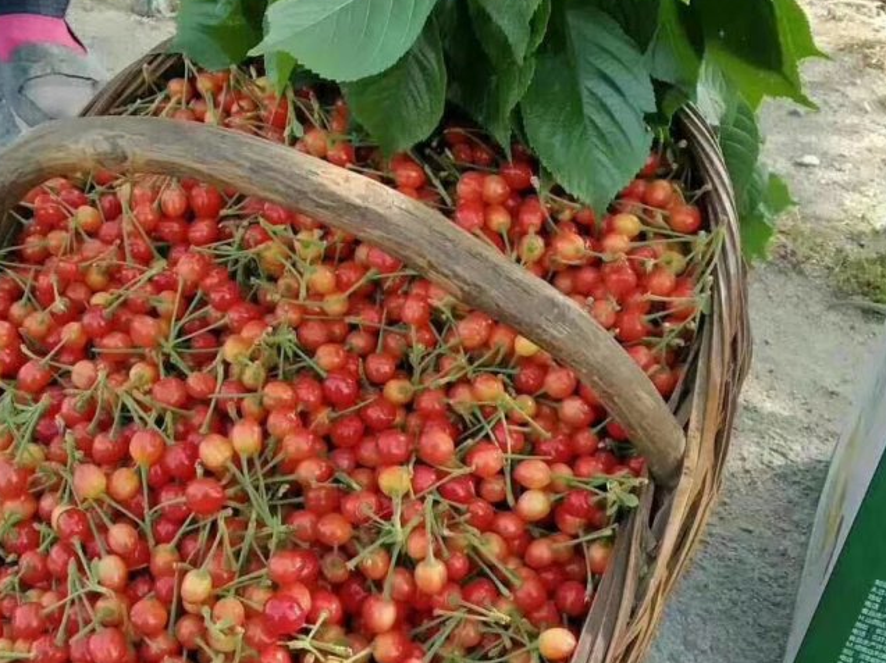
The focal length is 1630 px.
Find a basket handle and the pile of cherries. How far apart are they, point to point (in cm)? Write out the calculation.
Basket handle: at (340, 213), depth ≈ 79.8 cm
Pile of cherries: at (256, 492), depth ≈ 83.8 cm
Offset in the image plane ≈ 14.6 cm
Depth offset = 83.8 - 79.8 = 4.0 cm
Distance = sqrt(offset in the image plane^2 + depth offset^2) = sqrt(14.6^2 + 4.0^2) = 15.1 cm
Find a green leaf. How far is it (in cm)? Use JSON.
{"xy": [589, 107], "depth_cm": 89.6}
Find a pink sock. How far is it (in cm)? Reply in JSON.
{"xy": [28, 34], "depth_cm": 141.9}
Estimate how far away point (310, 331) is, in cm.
88.1
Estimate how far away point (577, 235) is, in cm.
90.3
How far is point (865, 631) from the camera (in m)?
0.947
